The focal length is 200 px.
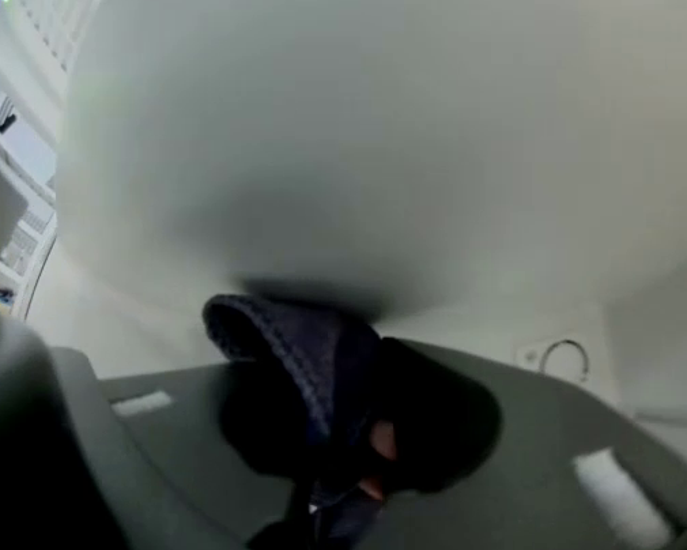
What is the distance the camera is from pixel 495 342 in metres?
0.132

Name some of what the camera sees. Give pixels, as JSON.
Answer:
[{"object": "white inner wall", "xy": [388, 105]}, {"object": "cloth", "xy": [297, 358]}]

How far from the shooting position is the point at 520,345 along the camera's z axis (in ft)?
0.406

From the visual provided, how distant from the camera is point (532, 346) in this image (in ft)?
0.391

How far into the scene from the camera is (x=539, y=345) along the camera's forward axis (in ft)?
0.383

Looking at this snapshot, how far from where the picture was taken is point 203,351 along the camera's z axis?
0.168 metres
